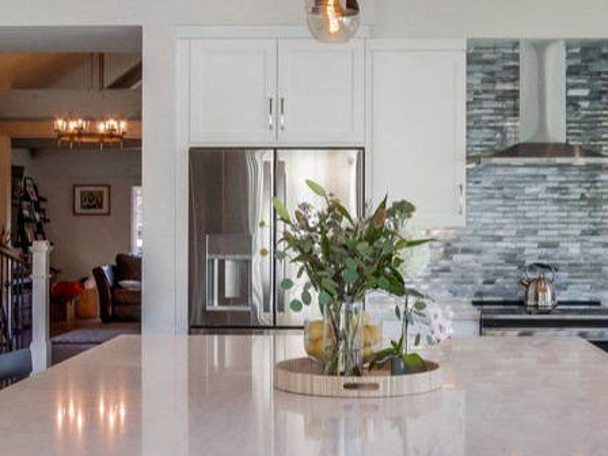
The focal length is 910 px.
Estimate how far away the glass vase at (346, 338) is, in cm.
257.8
